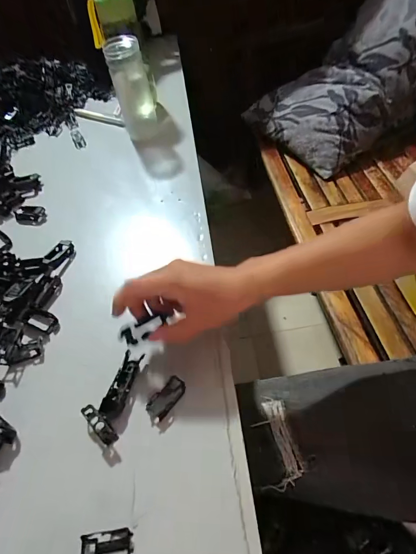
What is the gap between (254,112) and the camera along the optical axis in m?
0.990

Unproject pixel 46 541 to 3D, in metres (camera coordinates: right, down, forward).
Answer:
(-0.126, 0.207, 0.272)

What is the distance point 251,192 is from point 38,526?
1.239 metres

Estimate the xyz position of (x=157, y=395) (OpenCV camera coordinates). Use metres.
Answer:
(-0.049, 0.114, 0.333)

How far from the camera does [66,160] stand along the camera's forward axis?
0.639 meters

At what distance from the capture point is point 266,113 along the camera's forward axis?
3.208 ft

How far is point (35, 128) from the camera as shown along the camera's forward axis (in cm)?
71.8

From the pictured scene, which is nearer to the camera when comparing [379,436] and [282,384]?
[379,436]

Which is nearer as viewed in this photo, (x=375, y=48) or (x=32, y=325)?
(x=32, y=325)

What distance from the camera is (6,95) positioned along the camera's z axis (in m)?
0.732

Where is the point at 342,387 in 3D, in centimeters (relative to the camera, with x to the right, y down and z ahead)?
(15.9, 13.1, 41.2)

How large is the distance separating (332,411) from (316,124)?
29.57 inches

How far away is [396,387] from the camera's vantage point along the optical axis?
405 millimetres

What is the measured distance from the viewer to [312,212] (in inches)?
32.20

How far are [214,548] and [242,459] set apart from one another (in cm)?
6.5

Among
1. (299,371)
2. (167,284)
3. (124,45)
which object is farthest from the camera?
(299,371)

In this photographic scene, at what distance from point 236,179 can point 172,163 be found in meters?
0.758

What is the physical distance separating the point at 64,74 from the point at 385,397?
901 millimetres

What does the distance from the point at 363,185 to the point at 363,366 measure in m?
0.595

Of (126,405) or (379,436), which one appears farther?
(379,436)

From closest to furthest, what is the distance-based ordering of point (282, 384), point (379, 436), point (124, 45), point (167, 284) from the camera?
point (167, 284)
point (379, 436)
point (282, 384)
point (124, 45)

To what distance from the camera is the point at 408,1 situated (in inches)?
32.25

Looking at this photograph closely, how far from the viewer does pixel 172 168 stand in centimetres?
58.2
